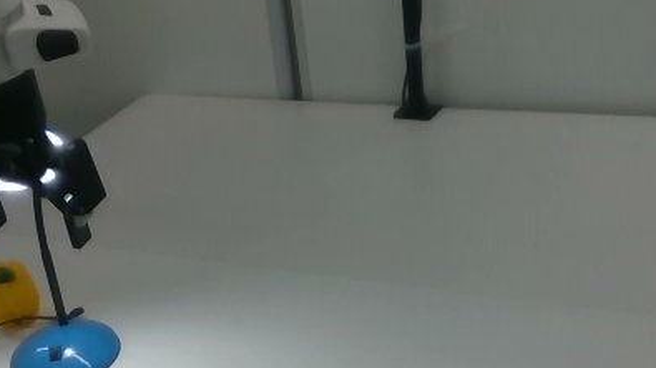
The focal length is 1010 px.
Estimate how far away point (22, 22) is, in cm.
76.8
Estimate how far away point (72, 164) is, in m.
0.826
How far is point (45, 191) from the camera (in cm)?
84.9
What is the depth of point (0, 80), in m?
0.775
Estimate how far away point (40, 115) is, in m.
0.829
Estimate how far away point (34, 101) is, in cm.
81.7
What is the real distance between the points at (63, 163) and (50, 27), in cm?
10.9
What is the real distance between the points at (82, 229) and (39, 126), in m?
0.098
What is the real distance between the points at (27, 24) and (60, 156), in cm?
10.8
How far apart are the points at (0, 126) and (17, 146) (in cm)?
3.4
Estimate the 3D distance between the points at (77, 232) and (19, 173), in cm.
7.4
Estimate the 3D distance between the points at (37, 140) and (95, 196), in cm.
6.7
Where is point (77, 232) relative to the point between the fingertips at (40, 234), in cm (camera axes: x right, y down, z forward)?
4.0, 0.1, -3.3
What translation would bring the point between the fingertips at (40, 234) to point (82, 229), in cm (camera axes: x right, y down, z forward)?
4.6, -0.1, -3.9
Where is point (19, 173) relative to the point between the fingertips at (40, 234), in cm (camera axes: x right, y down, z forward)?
0.1, -4.5, -7.4
